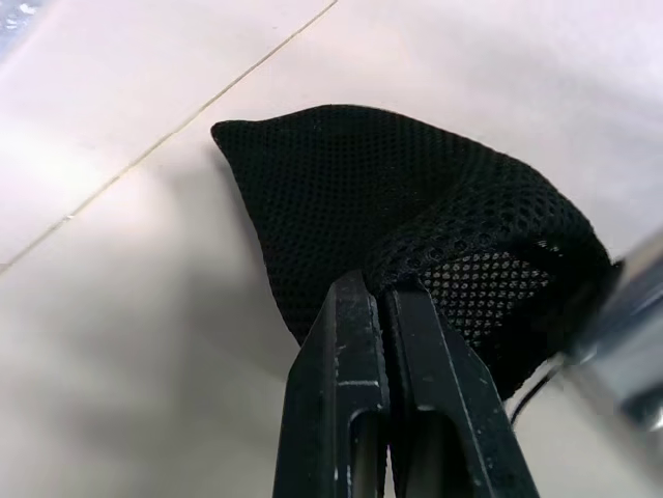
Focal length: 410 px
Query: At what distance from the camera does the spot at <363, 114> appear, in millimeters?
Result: 167 mm
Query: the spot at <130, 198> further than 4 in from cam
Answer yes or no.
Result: yes
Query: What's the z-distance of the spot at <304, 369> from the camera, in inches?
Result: 2.5 in
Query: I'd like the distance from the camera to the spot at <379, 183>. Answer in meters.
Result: 0.143 m
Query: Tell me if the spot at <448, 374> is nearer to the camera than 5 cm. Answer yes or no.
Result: no
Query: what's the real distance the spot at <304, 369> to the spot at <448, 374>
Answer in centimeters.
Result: 2.2 cm
